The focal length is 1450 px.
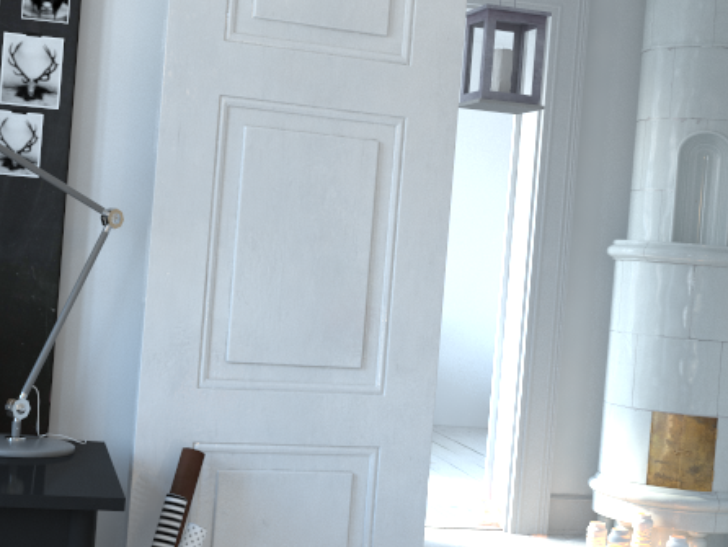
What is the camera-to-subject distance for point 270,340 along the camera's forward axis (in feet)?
9.98

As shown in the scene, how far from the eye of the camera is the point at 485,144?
10.6 metres

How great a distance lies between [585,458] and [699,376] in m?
0.79

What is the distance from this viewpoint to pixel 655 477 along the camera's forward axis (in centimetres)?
609

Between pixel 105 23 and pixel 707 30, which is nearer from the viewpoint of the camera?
pixel 105 23

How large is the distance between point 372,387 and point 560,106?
3579mm

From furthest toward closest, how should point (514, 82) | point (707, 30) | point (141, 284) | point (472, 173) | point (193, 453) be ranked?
1. point (472, 173)
2. point (707, 30)
3. point (514, 82)
4. point (141, 284)
5. point (193, 453)

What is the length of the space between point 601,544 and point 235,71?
11.9ft

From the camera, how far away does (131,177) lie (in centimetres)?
310

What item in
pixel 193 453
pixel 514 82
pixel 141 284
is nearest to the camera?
pixel 193 453

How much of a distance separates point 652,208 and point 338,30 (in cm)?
340

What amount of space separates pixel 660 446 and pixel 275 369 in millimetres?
3395

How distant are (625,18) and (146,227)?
3.99m

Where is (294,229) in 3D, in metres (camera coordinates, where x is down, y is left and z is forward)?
(-0.09, 0.15, 3.05)

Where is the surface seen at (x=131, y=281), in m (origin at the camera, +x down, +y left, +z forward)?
(0.02, 0.50, 3.11)

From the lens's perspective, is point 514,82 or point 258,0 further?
point 514,82

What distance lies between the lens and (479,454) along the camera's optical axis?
29.9 feet

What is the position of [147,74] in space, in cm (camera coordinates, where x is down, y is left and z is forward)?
(-43, 46, 310)

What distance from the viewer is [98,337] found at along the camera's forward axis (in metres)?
3.10

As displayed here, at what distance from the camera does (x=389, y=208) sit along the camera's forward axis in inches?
124

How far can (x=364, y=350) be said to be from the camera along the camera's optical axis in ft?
10.3

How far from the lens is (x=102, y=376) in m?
3.10

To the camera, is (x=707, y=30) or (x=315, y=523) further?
(x=707, y=30)
